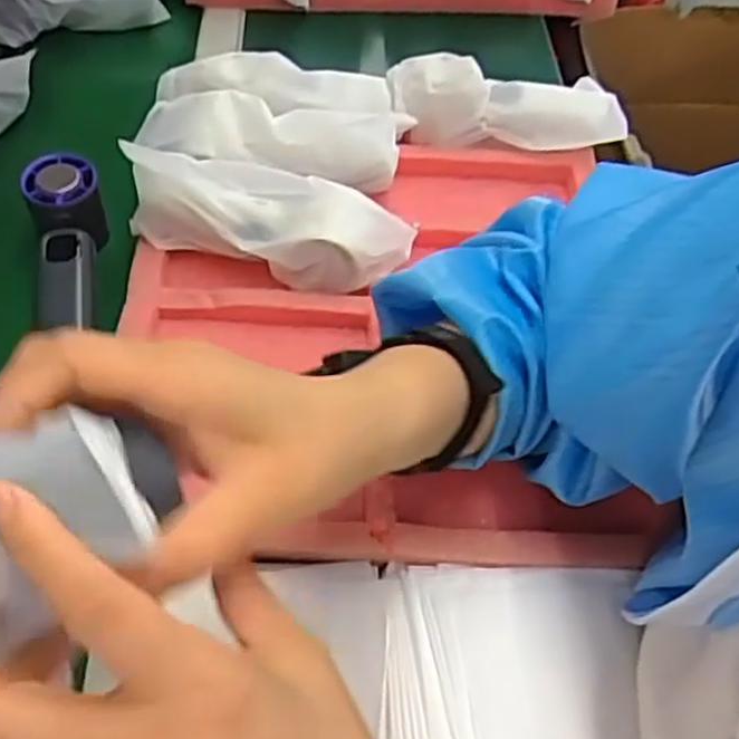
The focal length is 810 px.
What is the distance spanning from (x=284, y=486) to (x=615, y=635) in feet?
0.80

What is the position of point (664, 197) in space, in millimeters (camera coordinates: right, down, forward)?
(128, -75, 368)

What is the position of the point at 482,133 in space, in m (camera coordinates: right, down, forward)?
(0.087, -0.183, 0.646)

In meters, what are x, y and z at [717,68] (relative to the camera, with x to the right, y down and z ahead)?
(0.598, -0.520, 1.482)

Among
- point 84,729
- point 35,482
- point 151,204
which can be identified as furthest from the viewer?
point 151,204

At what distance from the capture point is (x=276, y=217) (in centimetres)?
53.6

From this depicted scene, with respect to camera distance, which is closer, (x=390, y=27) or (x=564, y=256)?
(x=564, y=256)

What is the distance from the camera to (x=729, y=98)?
1542 mm

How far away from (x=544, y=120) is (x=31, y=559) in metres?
0.54

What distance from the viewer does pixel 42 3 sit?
74.3 cm

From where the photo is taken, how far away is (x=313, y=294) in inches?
21.04

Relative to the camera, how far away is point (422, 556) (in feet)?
1.41

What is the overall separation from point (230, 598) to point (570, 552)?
22.4cm

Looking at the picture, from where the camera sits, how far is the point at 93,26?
0.78m

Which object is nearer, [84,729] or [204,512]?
[84,729]

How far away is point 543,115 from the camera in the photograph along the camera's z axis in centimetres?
63.6

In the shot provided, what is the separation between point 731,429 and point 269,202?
13.11 inches

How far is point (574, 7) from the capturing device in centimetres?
84.4

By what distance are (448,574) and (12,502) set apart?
26.6cm

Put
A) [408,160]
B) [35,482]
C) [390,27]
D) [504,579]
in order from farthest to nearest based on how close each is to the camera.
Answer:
1. [390,27]
2. [408,160]
3. [504,579]
4. [35,482]

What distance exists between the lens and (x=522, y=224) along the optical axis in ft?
1.48

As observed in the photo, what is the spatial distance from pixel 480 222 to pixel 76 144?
517mm
